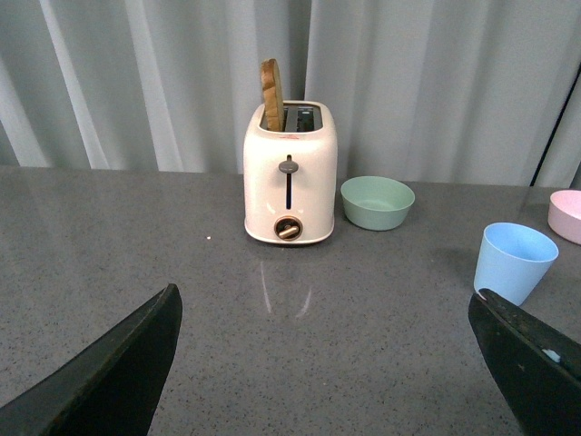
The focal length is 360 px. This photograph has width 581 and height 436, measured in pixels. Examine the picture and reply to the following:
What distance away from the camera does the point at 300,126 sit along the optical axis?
0.520 meters

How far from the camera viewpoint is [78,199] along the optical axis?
26.16 inches

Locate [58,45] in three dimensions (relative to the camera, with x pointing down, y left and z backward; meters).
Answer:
(-0.305, 0.398, -0.617)

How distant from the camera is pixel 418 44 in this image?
0.593 meters

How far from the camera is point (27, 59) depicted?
2.166 ft

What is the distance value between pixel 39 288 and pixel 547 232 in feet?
2.474

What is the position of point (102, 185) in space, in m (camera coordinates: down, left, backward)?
(-0.074, 0.373, -0.715)

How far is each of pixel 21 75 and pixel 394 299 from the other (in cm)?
76.6

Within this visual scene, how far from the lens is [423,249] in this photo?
1.770ft

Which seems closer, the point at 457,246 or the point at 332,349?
the point at 332,349

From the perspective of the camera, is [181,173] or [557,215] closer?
[557,215]

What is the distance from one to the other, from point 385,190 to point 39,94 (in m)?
0.688

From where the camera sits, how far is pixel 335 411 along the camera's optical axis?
322 millimetres

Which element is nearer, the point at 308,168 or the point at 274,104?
the point at 308,168

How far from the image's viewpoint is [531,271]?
0.399 metres

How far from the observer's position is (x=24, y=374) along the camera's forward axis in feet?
1.148

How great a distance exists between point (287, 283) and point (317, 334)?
91mm
